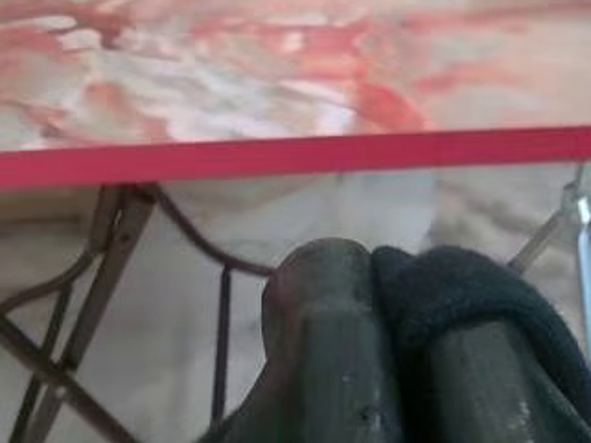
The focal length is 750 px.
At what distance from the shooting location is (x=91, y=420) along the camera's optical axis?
0.75 m

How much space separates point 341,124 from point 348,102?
2.1cm

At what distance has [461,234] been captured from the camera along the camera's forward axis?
58.69 inches

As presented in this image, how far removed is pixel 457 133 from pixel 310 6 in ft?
0.54

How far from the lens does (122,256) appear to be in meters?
0.70

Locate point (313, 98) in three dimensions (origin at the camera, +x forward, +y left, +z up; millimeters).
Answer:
(334, -8, 55)

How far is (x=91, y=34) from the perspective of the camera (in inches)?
16.22

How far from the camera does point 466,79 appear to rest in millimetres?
343

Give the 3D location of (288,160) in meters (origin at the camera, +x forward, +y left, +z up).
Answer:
(0.308, 0.003, 0.024)

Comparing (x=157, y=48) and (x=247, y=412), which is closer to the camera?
(x=247, y=412)

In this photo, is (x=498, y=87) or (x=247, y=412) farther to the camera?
(x=498, y=87)

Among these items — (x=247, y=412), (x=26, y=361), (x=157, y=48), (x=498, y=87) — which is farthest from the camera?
(x=26, y=361)

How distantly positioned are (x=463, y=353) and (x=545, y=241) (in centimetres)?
109.5

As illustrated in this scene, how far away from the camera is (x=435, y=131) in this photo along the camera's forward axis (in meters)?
0.30

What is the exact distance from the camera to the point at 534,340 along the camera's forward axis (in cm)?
7.6

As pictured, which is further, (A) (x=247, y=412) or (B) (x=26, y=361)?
(B) (x=26, y=361)

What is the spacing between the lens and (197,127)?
1.041 feet

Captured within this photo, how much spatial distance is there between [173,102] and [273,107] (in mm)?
46

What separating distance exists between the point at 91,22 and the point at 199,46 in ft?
0.27

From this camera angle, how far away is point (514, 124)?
12.08 inches

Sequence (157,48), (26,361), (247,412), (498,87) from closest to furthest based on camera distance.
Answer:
(247,412), (498,87), (157,48), (26,361)

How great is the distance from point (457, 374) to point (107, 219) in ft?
2.26

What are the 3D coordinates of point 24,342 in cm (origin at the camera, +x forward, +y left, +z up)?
(68.0, 24.2, -10.9)
